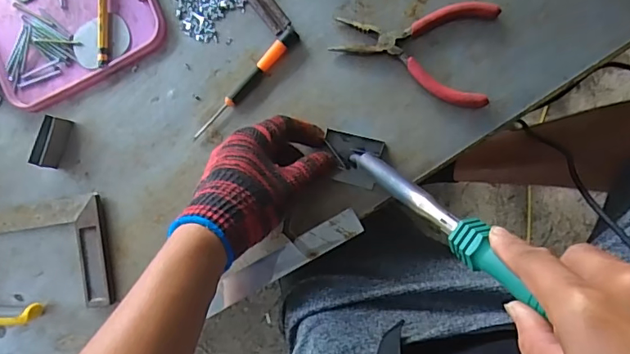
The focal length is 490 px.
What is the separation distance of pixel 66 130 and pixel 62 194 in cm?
6.8

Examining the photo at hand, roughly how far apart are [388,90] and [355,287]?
0.19m

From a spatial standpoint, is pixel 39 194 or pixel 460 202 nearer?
pixel 39 194

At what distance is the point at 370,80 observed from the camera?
0.46 m

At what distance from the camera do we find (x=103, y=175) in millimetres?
507

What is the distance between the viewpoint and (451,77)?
0.45 metres

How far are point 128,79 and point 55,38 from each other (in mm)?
92

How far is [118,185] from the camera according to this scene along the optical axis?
50.4 cm

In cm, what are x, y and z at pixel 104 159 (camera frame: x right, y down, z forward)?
(-21.8, -1.9, 50.7)

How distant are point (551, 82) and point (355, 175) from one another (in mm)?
197

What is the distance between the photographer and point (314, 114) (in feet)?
1.55

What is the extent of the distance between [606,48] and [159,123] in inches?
16.79

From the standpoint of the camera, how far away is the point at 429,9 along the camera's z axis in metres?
0.46

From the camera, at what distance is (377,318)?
448 mm

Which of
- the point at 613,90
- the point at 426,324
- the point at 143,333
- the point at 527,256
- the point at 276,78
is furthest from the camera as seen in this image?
the point at 613,90

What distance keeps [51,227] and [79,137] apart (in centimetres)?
9.7

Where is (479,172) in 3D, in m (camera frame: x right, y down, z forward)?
(0.236, -0.006, 0.702)

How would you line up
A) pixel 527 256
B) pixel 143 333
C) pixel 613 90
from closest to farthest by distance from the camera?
pixel 527 256, pixel 143 333, pixel 613 90

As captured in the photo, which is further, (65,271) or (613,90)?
(613,90)

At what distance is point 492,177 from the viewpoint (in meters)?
0.70

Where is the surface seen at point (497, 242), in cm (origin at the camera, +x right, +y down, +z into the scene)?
(11.0, 3.9, 29.5)

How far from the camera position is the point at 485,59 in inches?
17.66

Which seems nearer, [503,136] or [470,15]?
[470,15]
